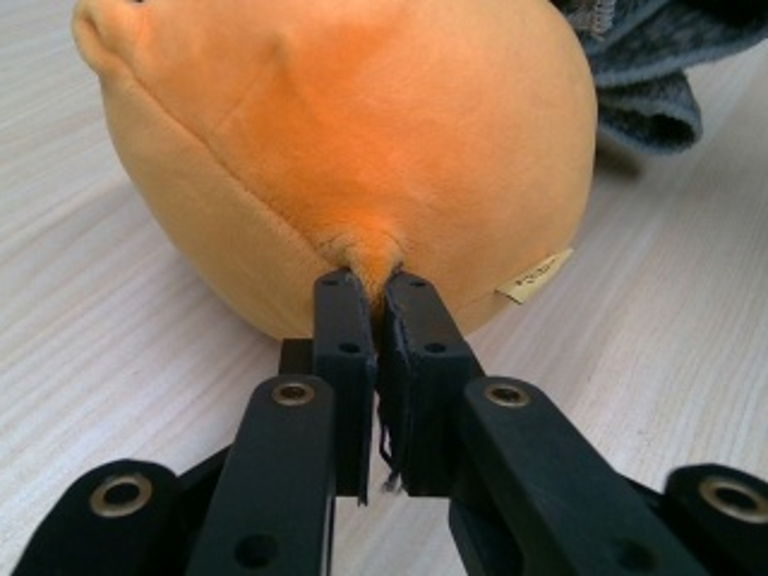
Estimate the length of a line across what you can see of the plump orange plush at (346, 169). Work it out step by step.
Actual size ≈ 11.5 cm
Opposite edges: (128, 169), (589, 169)
Apparent size = 589 - 128 = 461 px
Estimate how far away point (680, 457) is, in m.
0.156
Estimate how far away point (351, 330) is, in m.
0.083
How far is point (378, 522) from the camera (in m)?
0.139
